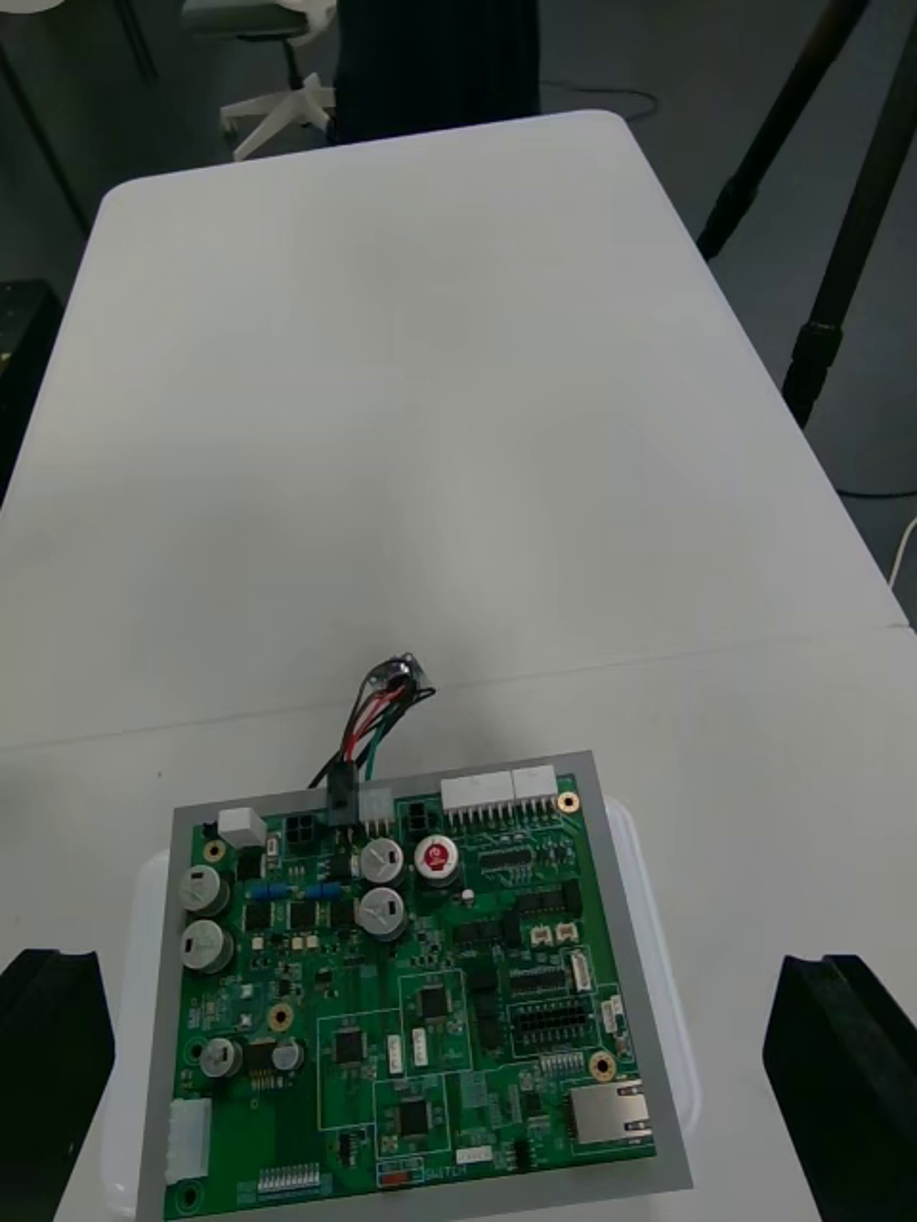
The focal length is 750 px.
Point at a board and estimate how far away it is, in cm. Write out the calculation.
Pixel: (505, 1012)
Edges: (178, 1022), (614, 965)
Size in pixels = sqrt((614 - 178)^2 + (1022 - 965)^2) = 440 px
True size: about 17.2 cm
Distance = focal length * true size / size in pixels = 750 * 17.2 / 440 = 29.3 cm
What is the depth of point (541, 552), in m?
0.608
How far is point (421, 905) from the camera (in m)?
0.309
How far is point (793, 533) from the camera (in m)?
0.595
